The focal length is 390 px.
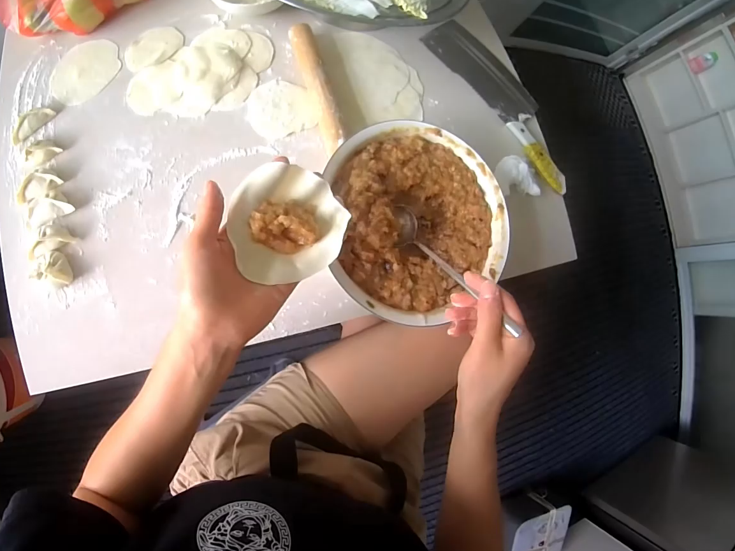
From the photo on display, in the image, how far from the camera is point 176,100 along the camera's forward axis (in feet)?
1.361

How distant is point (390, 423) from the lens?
46.4 centimetres

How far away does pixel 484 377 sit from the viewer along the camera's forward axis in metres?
0.313

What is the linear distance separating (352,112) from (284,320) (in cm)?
27.2

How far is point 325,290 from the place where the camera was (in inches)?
17.66

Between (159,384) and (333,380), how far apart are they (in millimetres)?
231

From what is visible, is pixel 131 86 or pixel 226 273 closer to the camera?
pixel 226 273

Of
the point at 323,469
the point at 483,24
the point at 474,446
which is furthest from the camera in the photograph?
the point at 483,24

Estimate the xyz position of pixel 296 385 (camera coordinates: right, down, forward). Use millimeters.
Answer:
(-86, 137, 470)

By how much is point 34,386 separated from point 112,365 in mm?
124

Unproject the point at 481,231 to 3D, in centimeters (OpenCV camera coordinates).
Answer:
(13.4, -5.2, 44.2)

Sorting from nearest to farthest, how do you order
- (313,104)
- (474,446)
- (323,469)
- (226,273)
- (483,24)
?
1. (226,273)
2. (474,446)
3. (323,469)
4. (313,104)
5. (483,24)

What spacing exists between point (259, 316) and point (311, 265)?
0.060m

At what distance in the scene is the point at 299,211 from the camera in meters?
0.314

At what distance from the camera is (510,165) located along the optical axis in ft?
1.635

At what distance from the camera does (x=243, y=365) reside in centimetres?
101.8

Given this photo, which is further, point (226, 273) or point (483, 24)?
point (483, 24)

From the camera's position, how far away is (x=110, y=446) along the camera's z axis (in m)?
0.257

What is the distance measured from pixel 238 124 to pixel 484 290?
1.104ft

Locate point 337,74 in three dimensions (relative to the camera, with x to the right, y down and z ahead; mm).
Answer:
(-28, -267, 471)

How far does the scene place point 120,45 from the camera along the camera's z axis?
1.303 ft

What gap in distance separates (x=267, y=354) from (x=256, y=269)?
804 mm

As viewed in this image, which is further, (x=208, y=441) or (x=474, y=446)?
(x=208, y=441)
